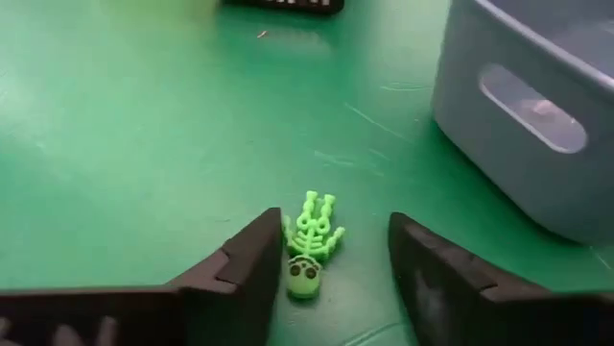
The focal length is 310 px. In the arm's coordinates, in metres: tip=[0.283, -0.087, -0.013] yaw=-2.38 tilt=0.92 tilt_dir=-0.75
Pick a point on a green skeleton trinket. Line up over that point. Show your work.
Green skeleton trinket: pixel (309, 244)
Where the gripper would land: (339, 225)
Error right in the image ≈ -0.010 m
Error up in the image ≈ -0.009 m
Image right, in the arm's axes = (cos(yaw), sin(yaw)) = (cos(-2.38), sin(-2.38)) = (-0.724, -0.690)
Image up, in the arm's axes = (-sin(yaw), cos(yaw)) = (0.690, -0.724)
Move = error right × image right + error up × image up = -0.010 × (-0.724, -0.690) + (-0.009) × (0.690, -0.724) = (0.001, 0.013) m
Target = tip + move = (0.283, -0.087) + (0.001, 0.013) = (0.284, -0.074) m
Length of the move = √(0.001² + 0.013²) = 0.013 m
Lined up to begin with (within 0.02 m)? 0.013 < 0.02, so yes
